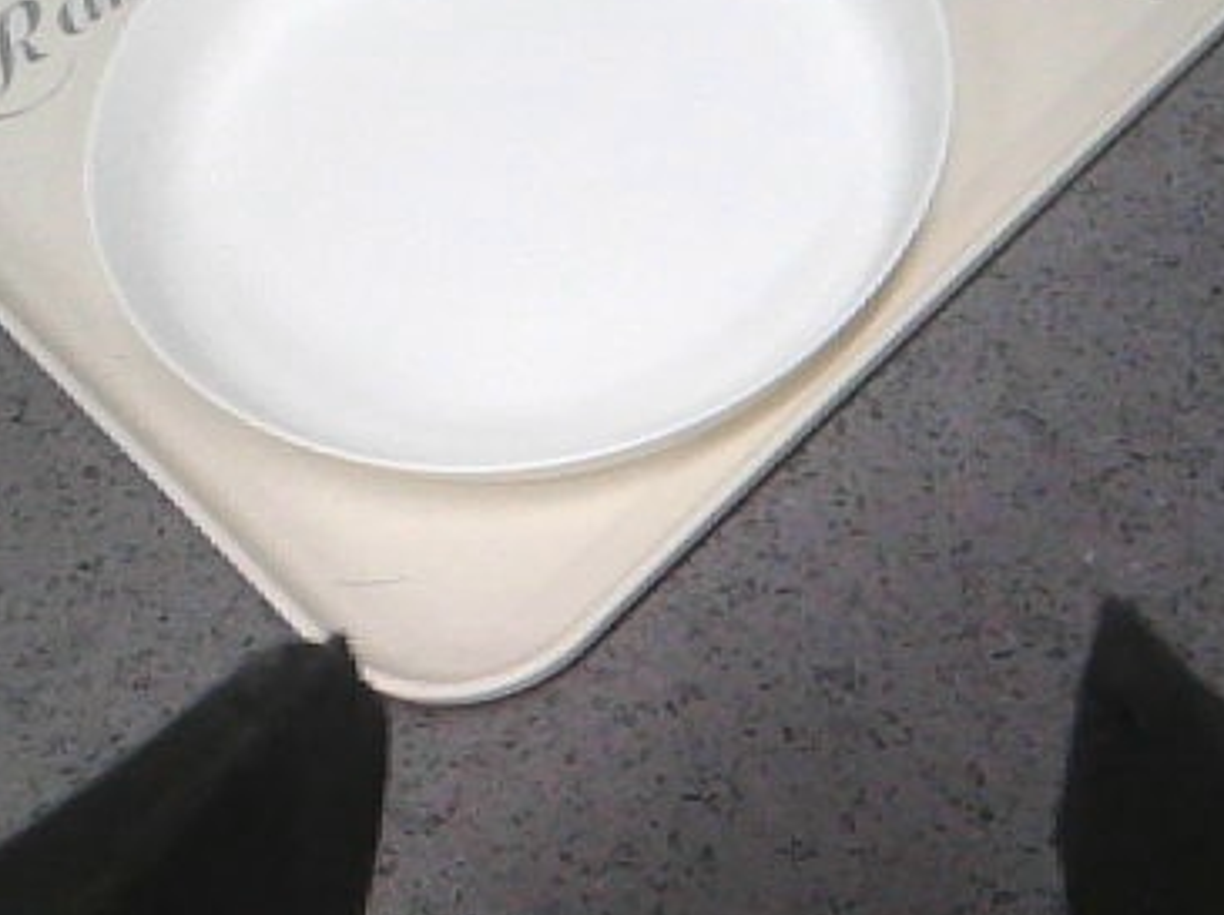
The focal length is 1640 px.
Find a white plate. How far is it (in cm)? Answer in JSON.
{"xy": [524, 132], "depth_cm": 36.5}
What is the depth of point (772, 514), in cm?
31.7
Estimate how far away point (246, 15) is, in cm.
38.1
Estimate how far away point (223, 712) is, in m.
0.102
